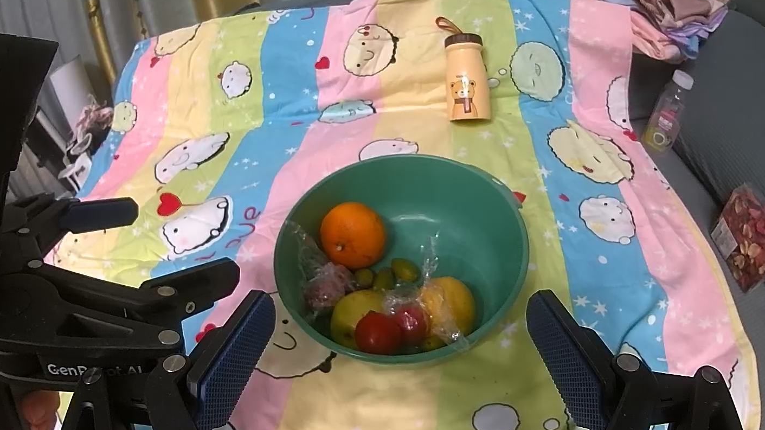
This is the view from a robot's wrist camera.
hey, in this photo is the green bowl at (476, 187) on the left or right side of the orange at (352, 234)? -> right
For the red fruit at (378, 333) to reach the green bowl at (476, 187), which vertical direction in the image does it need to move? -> up
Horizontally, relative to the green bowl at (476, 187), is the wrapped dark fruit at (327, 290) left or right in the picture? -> left
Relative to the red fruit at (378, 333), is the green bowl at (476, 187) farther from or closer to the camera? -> farther
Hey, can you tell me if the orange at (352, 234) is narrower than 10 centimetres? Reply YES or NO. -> YES
